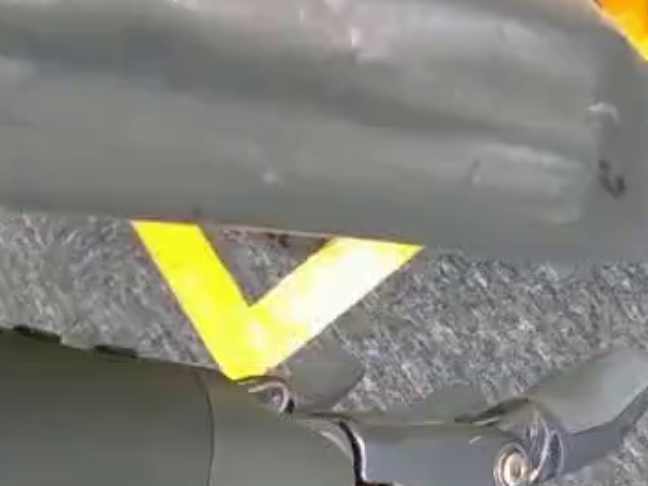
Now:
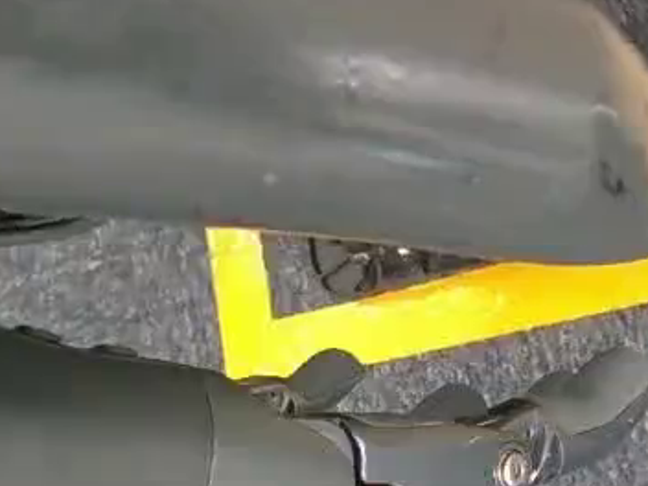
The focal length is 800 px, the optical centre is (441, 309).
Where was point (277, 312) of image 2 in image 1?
[251, 297]
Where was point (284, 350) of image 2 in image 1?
[273, 328]
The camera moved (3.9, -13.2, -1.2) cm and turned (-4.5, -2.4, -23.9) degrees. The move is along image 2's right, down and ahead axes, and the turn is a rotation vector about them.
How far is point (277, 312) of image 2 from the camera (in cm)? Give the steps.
In image 1: (251, 297)
Lens distortion: small
Corrected for the turn = (251, 297) rotated by (4.5, 2.4, 23.9) degrees = (318, 167)
Parallax in y = 167 - 312 = -145 px
Pixels from centre = 167 - 309 = -142 px
Depth = (focal length * move down - pixels from centre * move ahead) / parallax = (800 * (-13.2) - (-142) * (-1.2)) / (-145) = (-10560 - 170.4) / (-145) = -10730.4 / (-145) = 74.0 cm
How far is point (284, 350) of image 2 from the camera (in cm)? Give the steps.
In image 1: (273, 328)
Lens distortion: small
Corrected for the turn = (273, 328) rotated by (4.5, 2.4, 23.9) degrees = (326, 204)
Parallax in y = 204 - 350 = -146 px
Pixels from centre = 204 - 309 = -105 px
Depth = (focal length * move down - pixels from centre * move ahead) / parallax = (800 * (-13.2) - (-105) * (-1.2)) / (-146) = (-10560 - 126) / (-146) = -10686 / (-146) = 73.2 cm
